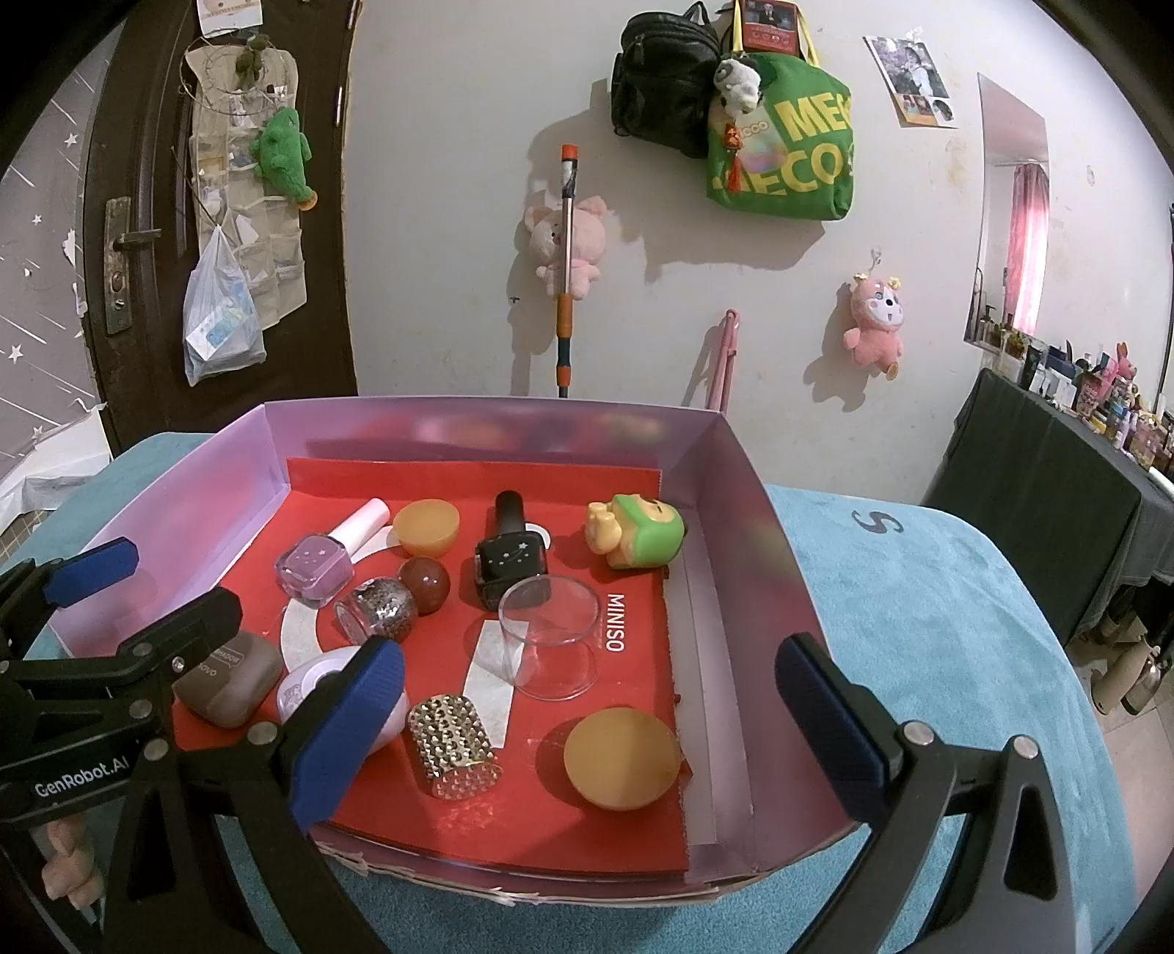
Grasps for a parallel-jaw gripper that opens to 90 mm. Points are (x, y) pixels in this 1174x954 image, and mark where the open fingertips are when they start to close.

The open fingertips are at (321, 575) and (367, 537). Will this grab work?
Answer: No

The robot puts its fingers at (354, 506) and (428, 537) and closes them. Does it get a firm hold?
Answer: No

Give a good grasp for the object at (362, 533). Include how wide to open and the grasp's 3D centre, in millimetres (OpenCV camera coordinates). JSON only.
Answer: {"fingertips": [[275, 592], [398, 517]], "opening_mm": 90, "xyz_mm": [-141, 24, 225]}

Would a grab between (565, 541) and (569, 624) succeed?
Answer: No

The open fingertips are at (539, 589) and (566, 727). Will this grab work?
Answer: Yes

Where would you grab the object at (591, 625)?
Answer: [[478, 649], [622, 647]]

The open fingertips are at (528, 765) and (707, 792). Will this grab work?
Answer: Yes

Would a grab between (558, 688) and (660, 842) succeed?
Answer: No

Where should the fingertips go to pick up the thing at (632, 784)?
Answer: [[536, 751], [703, 785]]

